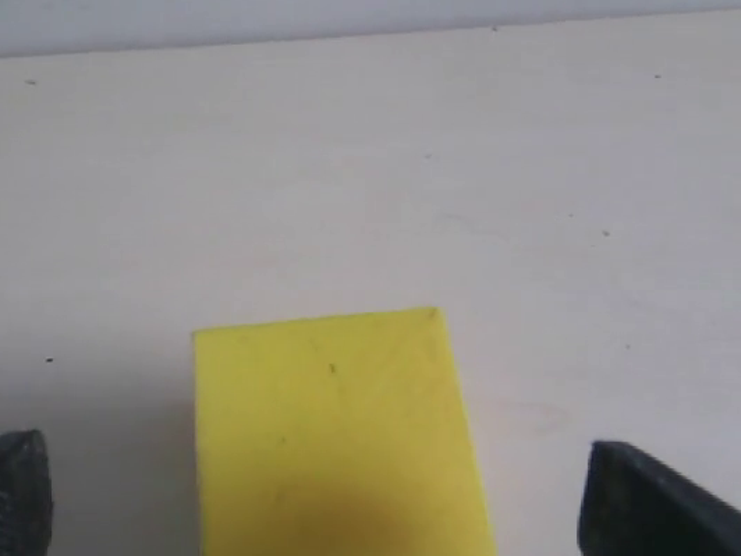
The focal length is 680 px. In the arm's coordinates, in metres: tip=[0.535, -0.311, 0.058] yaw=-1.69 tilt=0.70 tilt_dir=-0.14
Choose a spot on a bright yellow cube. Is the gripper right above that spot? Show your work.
Bright yellow cube: at (340, 481)
Spot straight below the gripper: (323, 496)
Gap right in the picture ≈ 0.004 m
Gap up in the picture ≈ 0.003 m
Picture right, in the arm's axes = (cos(yaw), sin(yaw)) = (cos(-1.69), sin(-1.69)) = (-0.119, -0.993)
Picture up, in the arm's axes = (-sin(yaw), cos(yaw)) = (0.993, -0.119)
Move = gap right * picture right + gap up * picture up = 0.004 * (-0.119, -0.993) + 0.003 * (0.993, -0.119) = (0.003, -0.004) m
Target = tip + move = (0.535, -0.311) + (0.003, -0.004) = (0.538, -0.315) m
Distance to move = sqrt(0.003^2 + (-0.004)^2) = 0.005 m
Lined up (within 0.02 m)? 0.005 < 0.02, so yes
